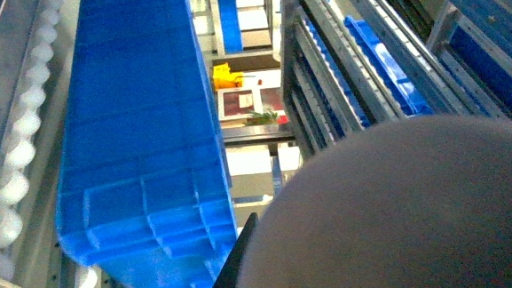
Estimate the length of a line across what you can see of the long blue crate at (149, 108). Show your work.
Actual span ~ 16.3 cm
Edge pixels: (65, 122), (212, 99)
Span in pixels = sqrt((212 - 65)**2 + (122 - 99)**2) = 149 px
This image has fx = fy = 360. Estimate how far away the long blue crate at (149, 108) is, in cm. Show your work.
Depth = focal length * actual span / span in pixels = 360 * 16.3 / 149 = 39.4 cm
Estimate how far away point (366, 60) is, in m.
0.862
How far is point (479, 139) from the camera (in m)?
0.070
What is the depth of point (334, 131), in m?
1.241
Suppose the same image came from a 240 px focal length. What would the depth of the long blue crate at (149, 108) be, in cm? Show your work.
Depth = focal length * actual span / span in pixels = 240 * 16.3 / 149 = 26.3 cm
